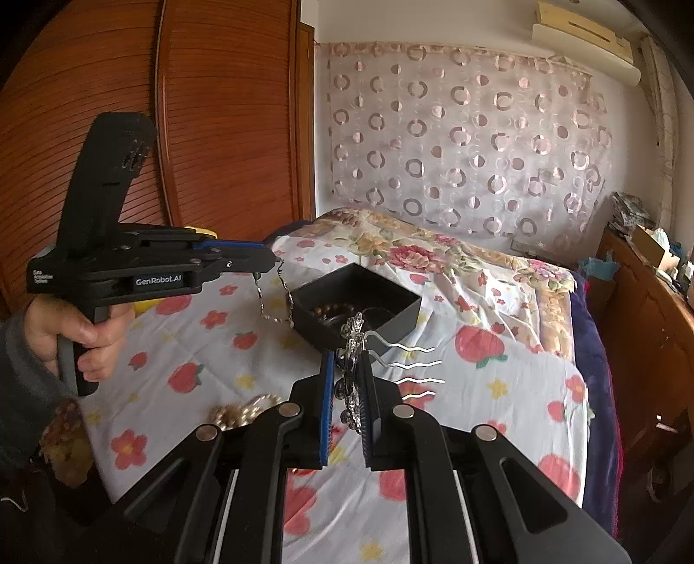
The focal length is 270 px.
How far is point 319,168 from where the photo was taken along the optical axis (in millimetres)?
2211

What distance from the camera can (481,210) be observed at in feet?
5.761

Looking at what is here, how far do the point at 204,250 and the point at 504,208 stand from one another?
2.049m

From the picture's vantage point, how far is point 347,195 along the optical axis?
7.334ft

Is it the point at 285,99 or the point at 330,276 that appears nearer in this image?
the point at 330,276

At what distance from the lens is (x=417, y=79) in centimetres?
143.4

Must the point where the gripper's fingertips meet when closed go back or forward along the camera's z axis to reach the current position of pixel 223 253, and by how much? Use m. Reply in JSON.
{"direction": "forward", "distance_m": 0.032}

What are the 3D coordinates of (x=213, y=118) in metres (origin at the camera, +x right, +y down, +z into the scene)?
(-0.498, -0.658, 0.753)

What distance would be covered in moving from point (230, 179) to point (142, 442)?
1.016 metres

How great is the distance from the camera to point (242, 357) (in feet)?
1.051

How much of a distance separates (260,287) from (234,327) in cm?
10.5

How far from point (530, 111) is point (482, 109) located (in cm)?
36.1

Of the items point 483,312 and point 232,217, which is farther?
point 232,217

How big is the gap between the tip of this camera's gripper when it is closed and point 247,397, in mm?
197

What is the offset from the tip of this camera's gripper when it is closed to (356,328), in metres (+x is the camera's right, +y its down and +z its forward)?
(0.004, -0.019, 0.004)

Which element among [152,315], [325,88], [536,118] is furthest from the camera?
[325,88]

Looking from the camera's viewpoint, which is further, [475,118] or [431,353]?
[475,118]

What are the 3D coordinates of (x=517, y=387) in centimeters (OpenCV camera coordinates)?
(21.7, 11.9, 27.2)

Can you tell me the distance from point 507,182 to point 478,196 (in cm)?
25.9

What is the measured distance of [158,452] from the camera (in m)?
0.193

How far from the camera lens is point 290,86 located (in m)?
0.993

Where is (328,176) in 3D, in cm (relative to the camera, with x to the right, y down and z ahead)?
(-15.7, -104.1, 221.9)

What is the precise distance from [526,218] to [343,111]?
1671 mm

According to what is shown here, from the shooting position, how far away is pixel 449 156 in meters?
1.667

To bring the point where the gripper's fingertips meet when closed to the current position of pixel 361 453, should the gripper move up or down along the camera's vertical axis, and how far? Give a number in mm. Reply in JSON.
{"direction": "down", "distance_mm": 115}

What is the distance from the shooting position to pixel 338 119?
1.886 metres

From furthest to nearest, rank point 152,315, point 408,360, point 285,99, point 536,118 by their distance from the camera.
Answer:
point 536,118
point 285,99
point 152,315
point 408,360
